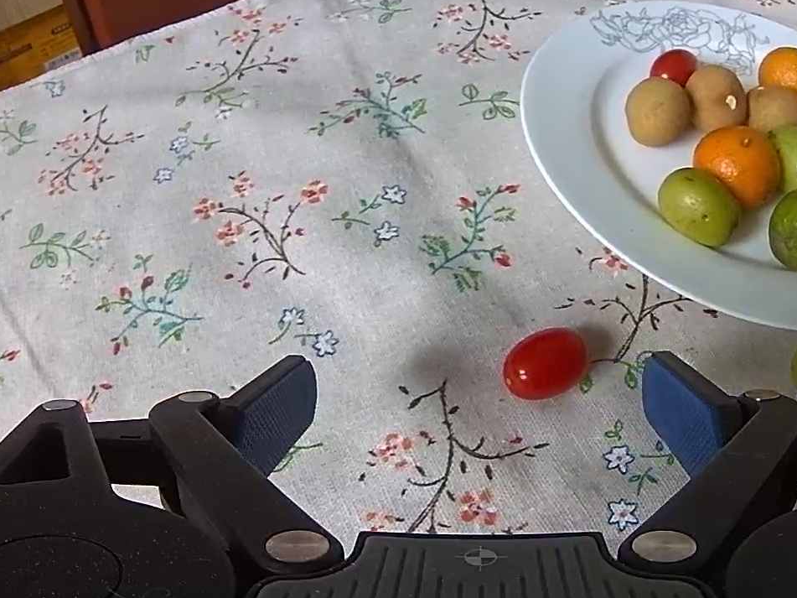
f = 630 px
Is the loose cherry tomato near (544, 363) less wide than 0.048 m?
yes

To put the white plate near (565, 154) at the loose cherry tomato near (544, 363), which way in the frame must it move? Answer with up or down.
down

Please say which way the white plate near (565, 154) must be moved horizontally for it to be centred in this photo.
left

